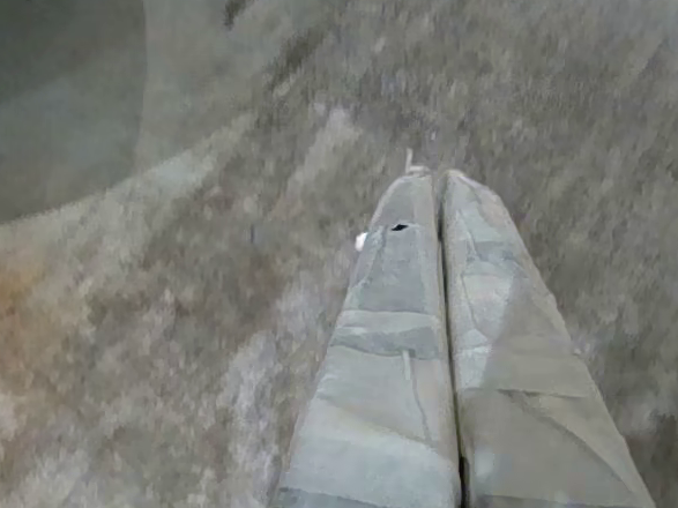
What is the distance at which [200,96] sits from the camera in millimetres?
789

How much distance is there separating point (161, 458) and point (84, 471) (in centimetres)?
6.5

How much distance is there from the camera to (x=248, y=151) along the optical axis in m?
0.765

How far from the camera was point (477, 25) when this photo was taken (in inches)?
32.50

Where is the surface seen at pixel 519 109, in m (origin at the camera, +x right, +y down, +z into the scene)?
(0.191, -0.155, 0.787)

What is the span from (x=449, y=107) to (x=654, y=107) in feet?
0.731

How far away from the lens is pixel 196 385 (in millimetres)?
679

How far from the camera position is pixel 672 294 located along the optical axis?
0.714 meters

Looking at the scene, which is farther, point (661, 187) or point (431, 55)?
point (431, 55)

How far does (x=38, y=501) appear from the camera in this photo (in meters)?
0.643

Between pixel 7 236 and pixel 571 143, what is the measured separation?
1.879 ft

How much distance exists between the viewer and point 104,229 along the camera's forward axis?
2.406ft

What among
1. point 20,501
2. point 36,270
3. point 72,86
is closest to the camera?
point 20,501

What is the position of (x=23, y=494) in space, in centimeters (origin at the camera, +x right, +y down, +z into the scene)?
(-26.7, 20.4, 64.4)

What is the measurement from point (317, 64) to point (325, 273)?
0.240m

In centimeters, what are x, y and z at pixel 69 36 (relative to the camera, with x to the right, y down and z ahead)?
(-29.3, -23.7, 81.6)

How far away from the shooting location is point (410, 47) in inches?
32.05

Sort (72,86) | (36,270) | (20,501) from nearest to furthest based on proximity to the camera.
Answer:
(20,501), (36,270), (72,86)

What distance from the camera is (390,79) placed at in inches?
31.45

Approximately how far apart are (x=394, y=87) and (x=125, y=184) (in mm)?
296

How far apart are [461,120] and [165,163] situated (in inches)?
12.16

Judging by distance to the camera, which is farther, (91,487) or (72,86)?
(72,86)

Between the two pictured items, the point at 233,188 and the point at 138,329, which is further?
the point at 233,188
